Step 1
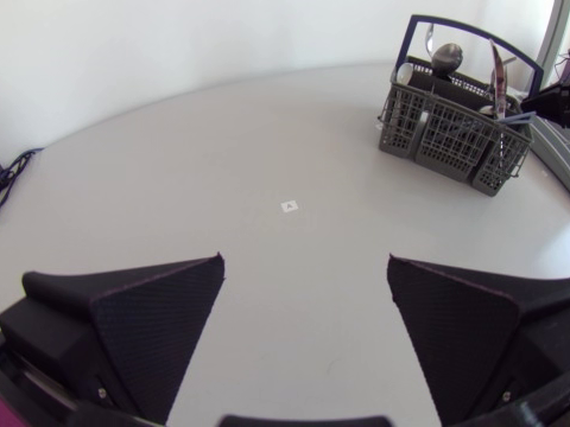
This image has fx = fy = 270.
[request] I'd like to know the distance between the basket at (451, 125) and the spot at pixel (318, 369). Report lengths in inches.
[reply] Roughly 13.1 inches in a straight line.
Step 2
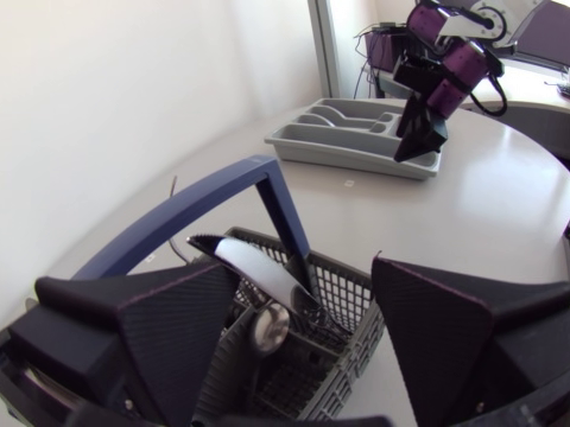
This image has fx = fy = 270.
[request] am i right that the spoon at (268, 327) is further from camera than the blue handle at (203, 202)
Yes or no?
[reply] Yes
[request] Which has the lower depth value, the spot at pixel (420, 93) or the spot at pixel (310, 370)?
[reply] That's the spot at pixel (310, 370).
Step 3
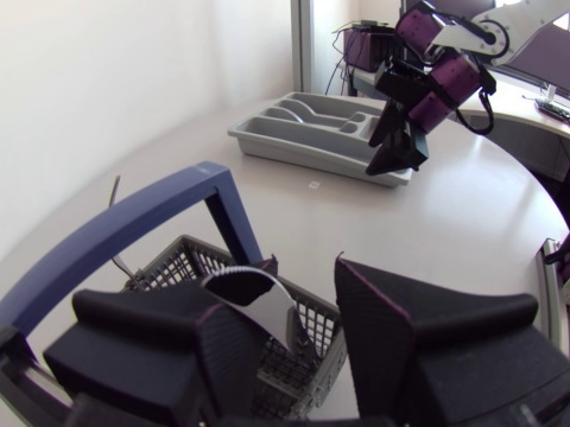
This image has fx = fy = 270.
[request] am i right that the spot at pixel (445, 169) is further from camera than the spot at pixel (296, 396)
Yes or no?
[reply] Yes
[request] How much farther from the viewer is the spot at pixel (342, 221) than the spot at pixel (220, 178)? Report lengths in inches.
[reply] By about 10.5 inches.
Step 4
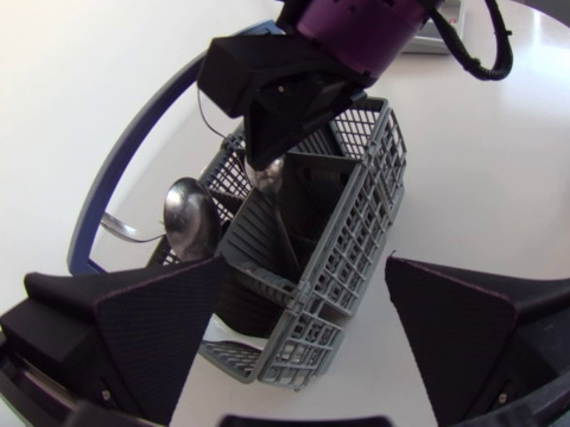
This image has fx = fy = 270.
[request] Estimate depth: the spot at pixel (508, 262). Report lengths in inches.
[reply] I'd estimate 7.0 inches.
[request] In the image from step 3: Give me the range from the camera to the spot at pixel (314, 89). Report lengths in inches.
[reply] Approximately 33.6 inches.
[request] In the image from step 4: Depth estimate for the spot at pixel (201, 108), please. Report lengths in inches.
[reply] Around 26.6 inches.
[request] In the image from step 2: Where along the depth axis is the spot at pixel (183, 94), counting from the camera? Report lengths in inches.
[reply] It's 26.6 inches away.
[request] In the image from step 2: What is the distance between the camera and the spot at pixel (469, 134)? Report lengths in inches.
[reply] It's roughly 20.6 inches from the lens.
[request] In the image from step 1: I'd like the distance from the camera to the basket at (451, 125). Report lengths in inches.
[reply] Close to 11.6 inches.
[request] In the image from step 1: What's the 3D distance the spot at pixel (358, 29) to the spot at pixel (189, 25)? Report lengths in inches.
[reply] 15.8 inches
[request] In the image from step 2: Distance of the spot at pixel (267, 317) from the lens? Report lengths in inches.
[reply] I'd estimate 6.9 inches.
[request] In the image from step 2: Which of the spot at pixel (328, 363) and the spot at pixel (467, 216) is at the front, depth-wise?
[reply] The spot at pixel (328, 363) is nearer the lens.
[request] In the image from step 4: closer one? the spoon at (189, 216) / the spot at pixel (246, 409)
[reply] The spoon at (189, 216) is closer.
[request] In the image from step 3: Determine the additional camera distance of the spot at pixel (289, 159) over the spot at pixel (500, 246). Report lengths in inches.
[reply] Something like 7.6 inches.
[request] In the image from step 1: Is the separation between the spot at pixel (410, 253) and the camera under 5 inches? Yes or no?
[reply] No
